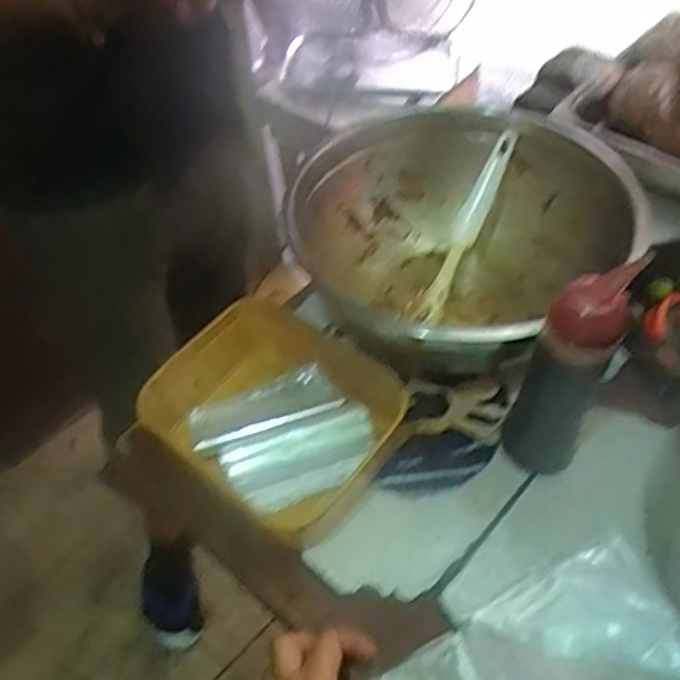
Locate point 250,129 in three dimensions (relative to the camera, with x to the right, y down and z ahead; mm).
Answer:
(-189, -442, 1528)

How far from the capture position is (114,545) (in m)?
1.47

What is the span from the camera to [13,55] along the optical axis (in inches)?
40.24

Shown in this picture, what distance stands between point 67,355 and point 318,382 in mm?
1145

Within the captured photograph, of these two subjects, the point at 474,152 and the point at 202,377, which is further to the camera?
the point at 474,152

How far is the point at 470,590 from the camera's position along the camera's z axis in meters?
0.57

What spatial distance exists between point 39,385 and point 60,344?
12.0cm

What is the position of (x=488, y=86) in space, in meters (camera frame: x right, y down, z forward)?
(0.409, -0.700, 2.004)

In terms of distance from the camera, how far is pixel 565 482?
627 millimetres

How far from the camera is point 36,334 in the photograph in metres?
1.61

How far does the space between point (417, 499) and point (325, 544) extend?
0.286 ft

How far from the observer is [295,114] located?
6.496 ft

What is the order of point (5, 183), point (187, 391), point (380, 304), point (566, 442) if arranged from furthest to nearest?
point (5, 183) > point (380, 304) > point (187, 391) > point (566, 442)

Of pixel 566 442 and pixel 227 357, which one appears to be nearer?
pixel 566 442

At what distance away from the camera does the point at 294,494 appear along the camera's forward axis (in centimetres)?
62.9

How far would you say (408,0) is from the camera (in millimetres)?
1889

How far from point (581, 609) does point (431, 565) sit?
0.384 ft

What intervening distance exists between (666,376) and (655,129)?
1.141 feet

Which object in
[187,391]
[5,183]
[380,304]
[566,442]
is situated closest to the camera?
[566,442]

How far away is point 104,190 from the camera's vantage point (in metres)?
1.41

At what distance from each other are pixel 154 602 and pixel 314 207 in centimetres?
101.3

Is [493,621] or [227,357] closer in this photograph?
[493,621]

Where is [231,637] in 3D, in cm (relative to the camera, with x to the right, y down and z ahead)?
(-21.0, 57.4, 140.2)
